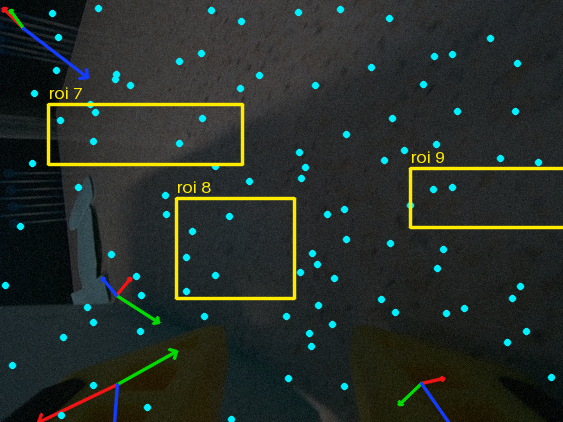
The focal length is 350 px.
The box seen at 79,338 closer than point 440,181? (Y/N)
N
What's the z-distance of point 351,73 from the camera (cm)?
Roughly 10.3 centimetres
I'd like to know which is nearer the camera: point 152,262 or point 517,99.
Point 517,99
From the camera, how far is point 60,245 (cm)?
Roughly 79.7 centimetres
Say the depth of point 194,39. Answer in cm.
Roughly 18.3 centimetres
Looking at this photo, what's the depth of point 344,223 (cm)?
Roughly 11.0 centimetres
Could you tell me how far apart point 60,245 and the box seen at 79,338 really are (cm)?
Roughly 72.4 centimetres
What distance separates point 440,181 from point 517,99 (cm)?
Roughly 2.3 centimetres
